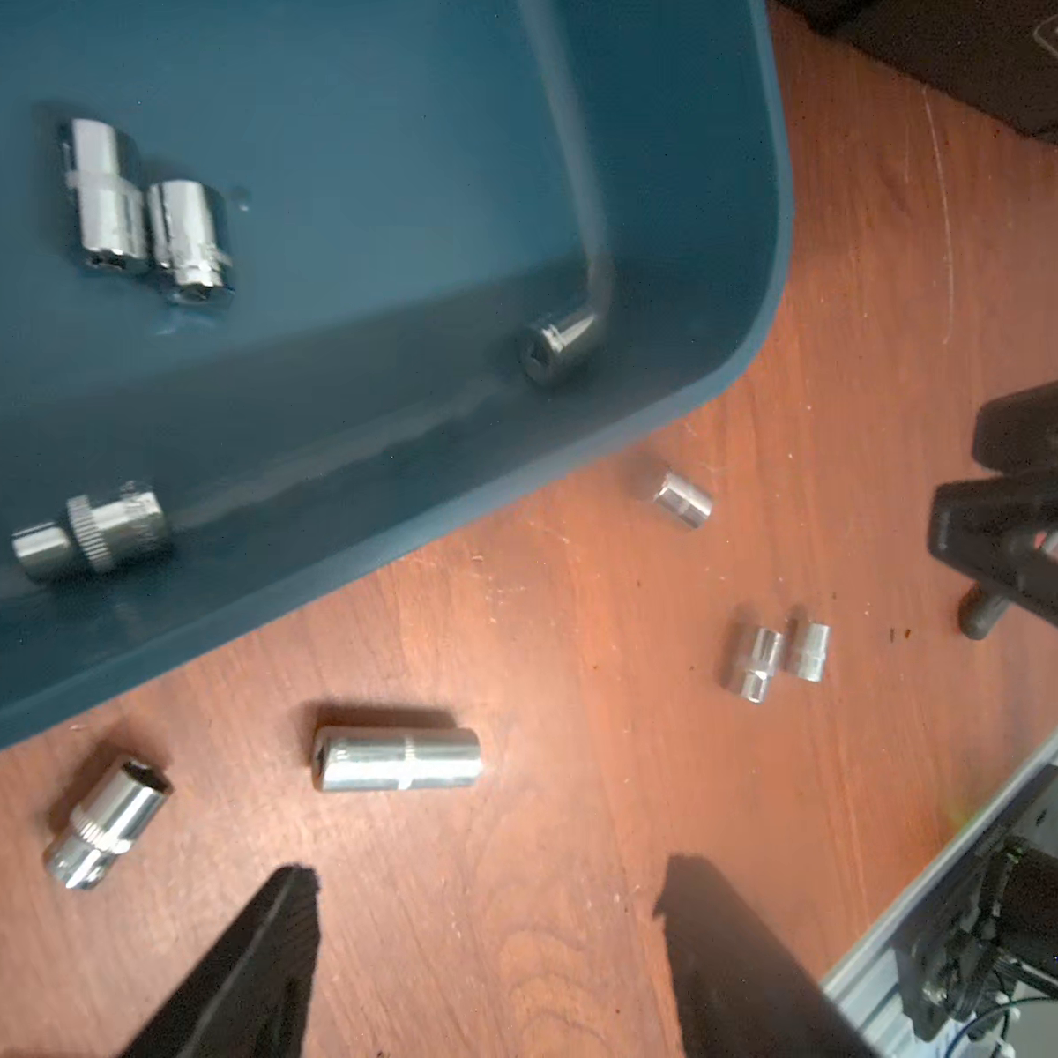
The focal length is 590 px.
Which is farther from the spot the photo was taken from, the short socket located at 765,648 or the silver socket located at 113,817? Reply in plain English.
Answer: Looks like the short socket.
